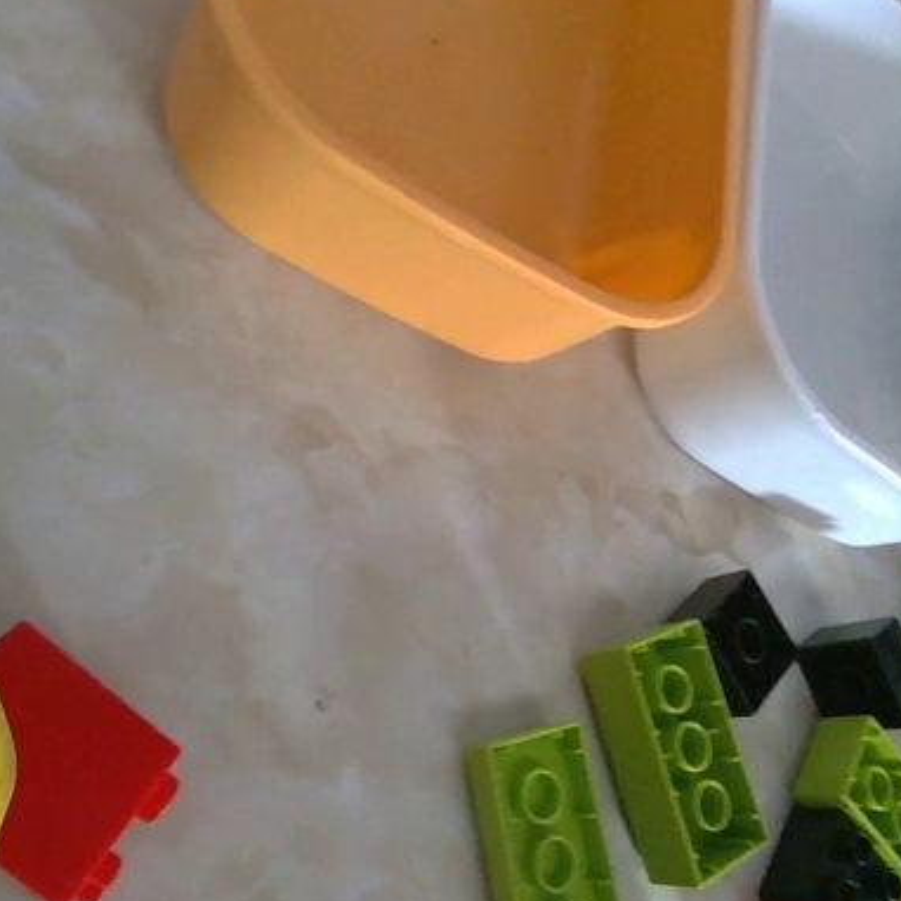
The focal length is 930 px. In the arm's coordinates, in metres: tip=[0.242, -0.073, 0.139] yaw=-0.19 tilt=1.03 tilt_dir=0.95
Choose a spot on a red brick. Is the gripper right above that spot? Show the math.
Red brick: at (79, 765)
Spot straight below the gripper: (147, 770)
Offset right in the picture ≈ -0.011 m
Offset up in the picture ≈ 0.000 m
Picture right, in the arm's axes = (cos(yaw), sin(yaw)) = (cos(-0.19), sin(-0.19)) = (0.982, -0.189)
Picture up, in the arm's axes = (-sin(yaw), cos(yaw)) = (0.189, 0.982)
Move = offset right · picture right + offset up · picture up = -0.011 · (0.982, -0.189) + 0.000 · (0.189, 0.982) = (-0.011, 0.002) m
Goal = tip + move = (0.242, -0.073) + (-0.011, 0.002) = (0.231, -0.071) m
Length of the move = √((-0.011)² + 0.002²) = 0.011 m
Lined up (within 0.02 m)? 0.011 < 0.02, so yes
